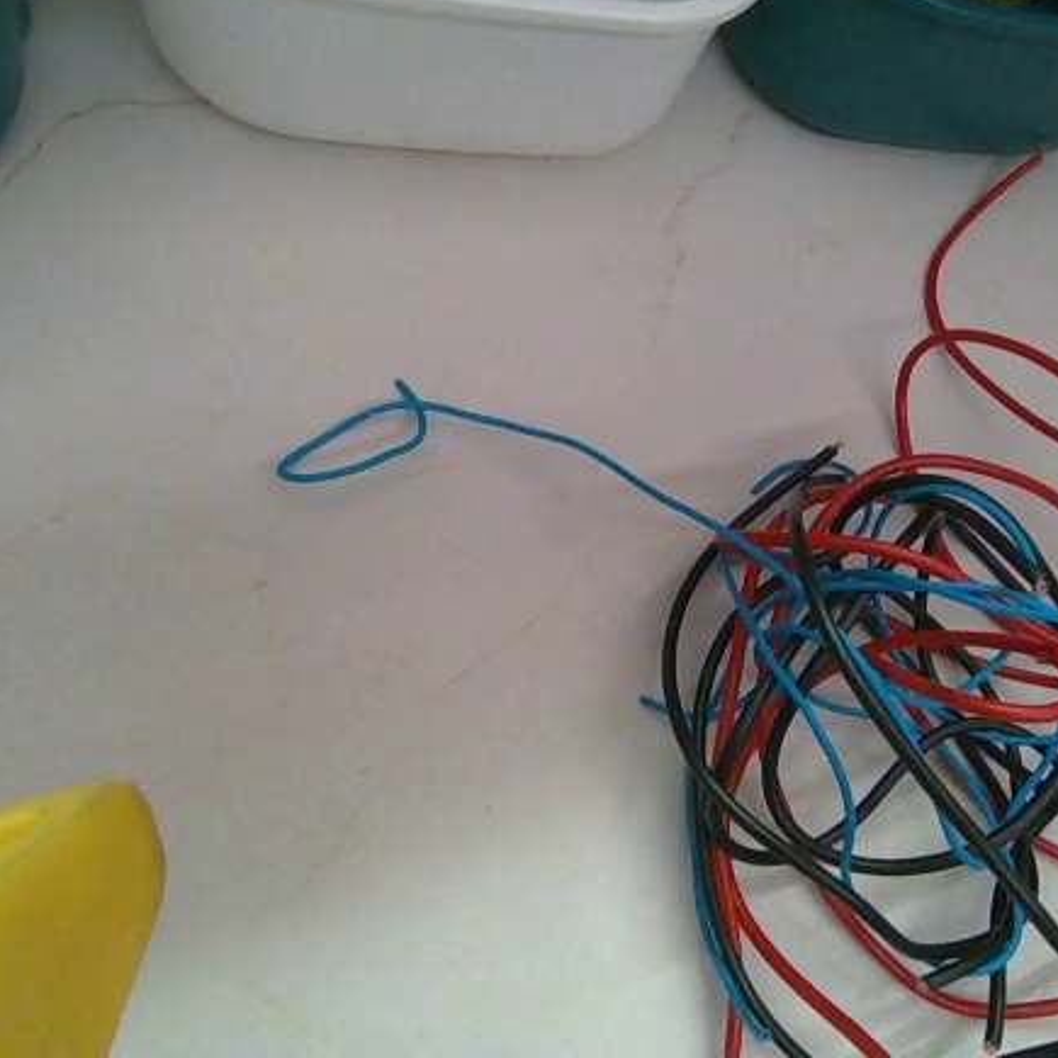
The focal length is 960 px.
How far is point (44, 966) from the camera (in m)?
0.078
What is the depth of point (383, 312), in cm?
23.5
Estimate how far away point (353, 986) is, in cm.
17.8
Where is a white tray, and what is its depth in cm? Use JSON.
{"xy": [451, 13], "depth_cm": 19.9}
